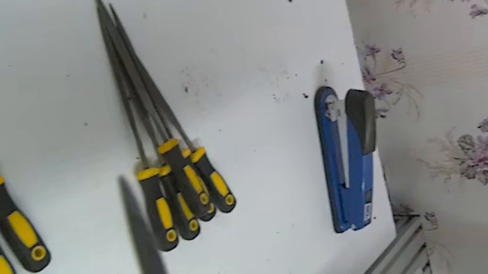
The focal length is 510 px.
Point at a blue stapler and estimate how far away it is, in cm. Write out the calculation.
Position in the image: (343, 115)
Opposite edges: (343, 100), (363, 227)
Size in the image = √((363 - 343)² + (227 - 100)²) = 129 px
Actual size ≈ 13.8 cm
Depth = focal length × actual size / size in the image = 510 × 13.8 / 129 = 54.6 cm
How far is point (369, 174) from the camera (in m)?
0.570
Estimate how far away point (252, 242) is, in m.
0.485
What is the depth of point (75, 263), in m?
0.349
